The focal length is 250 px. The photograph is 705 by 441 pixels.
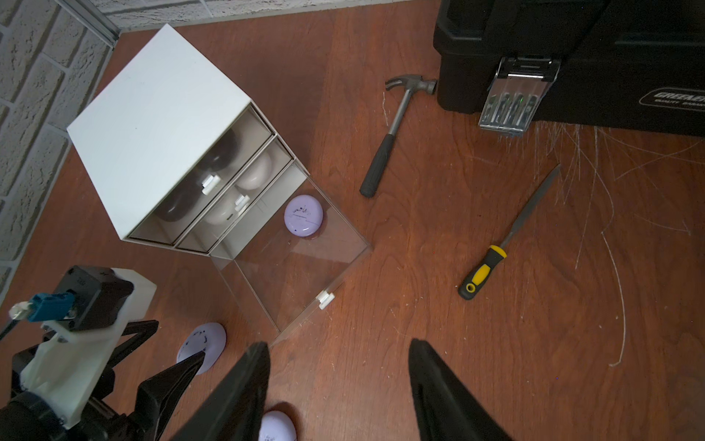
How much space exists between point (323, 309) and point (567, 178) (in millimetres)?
304

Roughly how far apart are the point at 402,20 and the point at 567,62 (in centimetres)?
25.7

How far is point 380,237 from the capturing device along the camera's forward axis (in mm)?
299

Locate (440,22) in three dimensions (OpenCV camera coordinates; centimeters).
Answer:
(8.8, -16.1, 22.0)

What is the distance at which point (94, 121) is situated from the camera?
0.842ft

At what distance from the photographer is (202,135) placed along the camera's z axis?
216 mm

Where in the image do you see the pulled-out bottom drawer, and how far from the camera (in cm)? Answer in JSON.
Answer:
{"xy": [297, 274], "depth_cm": 30.9}

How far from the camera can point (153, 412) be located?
7.86 inches

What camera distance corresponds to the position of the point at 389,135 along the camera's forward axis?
321 millimetres

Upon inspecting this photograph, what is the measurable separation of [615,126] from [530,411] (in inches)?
11.25

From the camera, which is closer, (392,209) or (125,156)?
(125,156)

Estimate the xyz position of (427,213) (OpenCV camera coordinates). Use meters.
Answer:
(0.102, -0.003, 0.294)

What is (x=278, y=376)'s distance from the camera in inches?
11.20

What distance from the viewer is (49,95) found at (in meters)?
0.516

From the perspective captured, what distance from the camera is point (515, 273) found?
0.845 feet

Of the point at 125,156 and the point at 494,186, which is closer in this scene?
the point at 125,156

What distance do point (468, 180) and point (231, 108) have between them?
26.2 cm

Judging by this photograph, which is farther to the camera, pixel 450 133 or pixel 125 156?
pixel 450 133
